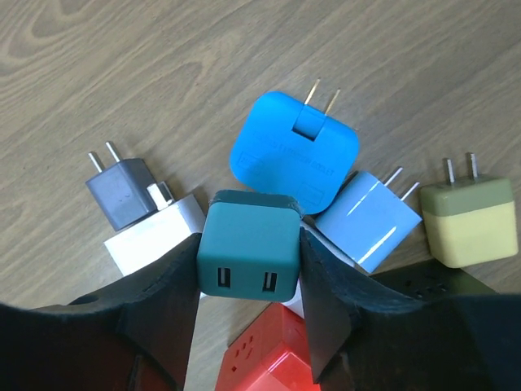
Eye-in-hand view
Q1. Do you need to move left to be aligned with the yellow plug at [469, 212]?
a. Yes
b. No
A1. b

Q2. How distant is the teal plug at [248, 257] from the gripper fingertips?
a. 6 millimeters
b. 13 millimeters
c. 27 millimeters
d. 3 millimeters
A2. c

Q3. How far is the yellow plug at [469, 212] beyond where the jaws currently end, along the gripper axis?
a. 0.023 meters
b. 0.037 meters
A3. a

